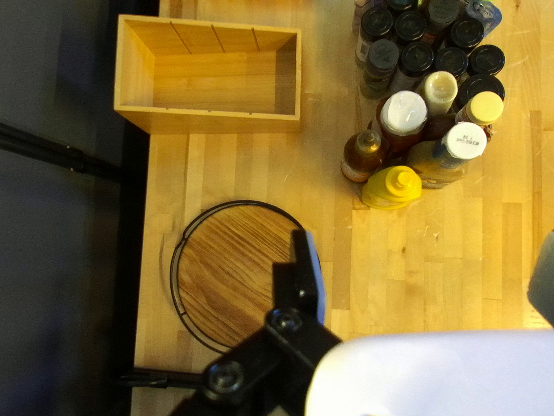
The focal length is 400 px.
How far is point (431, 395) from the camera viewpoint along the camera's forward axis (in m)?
0.069

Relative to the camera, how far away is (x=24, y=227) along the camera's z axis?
62.4cm

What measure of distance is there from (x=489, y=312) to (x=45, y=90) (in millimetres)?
806

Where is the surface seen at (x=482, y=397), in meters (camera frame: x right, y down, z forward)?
(0.034, 0.032, 0.069)

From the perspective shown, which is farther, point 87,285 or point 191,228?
point 87,285

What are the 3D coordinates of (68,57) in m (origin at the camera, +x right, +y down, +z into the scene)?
(-0.384, -0.277, 0.732)

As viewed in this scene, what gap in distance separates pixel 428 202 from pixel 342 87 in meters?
0.235

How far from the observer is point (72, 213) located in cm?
74.2

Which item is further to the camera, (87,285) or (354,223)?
(87,285)

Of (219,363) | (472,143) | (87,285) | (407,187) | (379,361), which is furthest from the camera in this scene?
(87,285)

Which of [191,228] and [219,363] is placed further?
[191,228]

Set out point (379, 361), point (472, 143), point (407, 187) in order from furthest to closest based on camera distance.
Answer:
point (407, 187)
point (472, 143)
point (379, 361)

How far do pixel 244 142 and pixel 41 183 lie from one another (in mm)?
349

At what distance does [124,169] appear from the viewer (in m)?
0.906

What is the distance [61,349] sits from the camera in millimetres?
704

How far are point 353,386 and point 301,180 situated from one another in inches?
24.03

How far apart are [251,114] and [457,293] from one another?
1.368ft

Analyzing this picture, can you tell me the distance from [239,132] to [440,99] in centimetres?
31.5

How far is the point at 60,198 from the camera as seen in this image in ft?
2.331

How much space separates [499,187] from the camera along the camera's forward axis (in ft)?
2.112

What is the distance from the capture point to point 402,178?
1.711 feet

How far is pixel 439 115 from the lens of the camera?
550mm

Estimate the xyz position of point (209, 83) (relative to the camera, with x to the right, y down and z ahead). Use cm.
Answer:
(-11.7, -21.6, 70.0)
